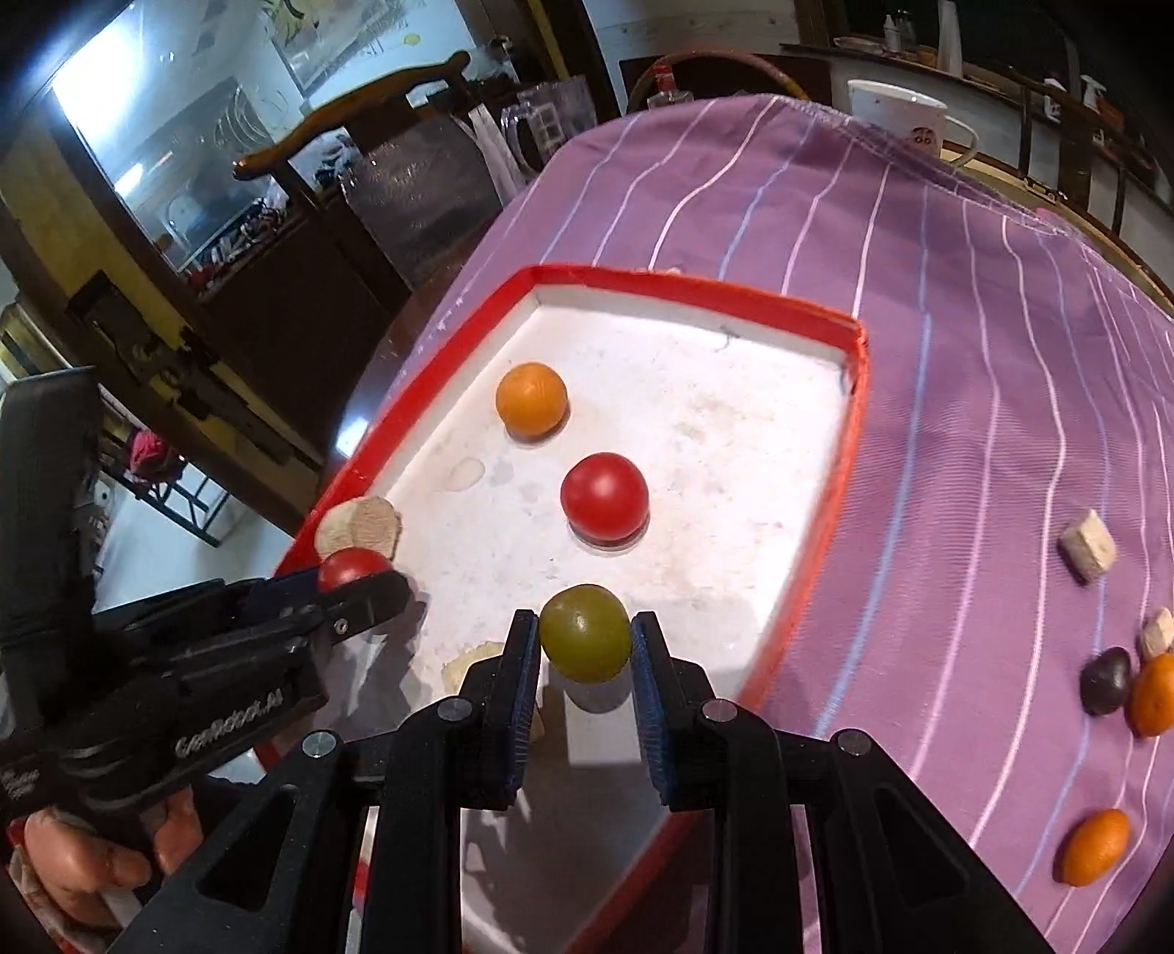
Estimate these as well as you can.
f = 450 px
Do you think the red tomato at column 605, row 492 is narrow enough for the gripper fingers if they open to 0.07m? Answer: Yes
Relative to where the small oval orange fruit at column 532, row 392 is, is the green fruit at column 585, row 630 closer to the lens or farther from it? Answer: Closer
Is the small oval orange fruit at column 532, row 392 narrower than a width of 0.02m? Answer: No
The green fruit at column 585, row 630 stays where it is. Does the small oval orange fruit at column 532, row 392 need to move up or down in the image to get there? Answer: Down
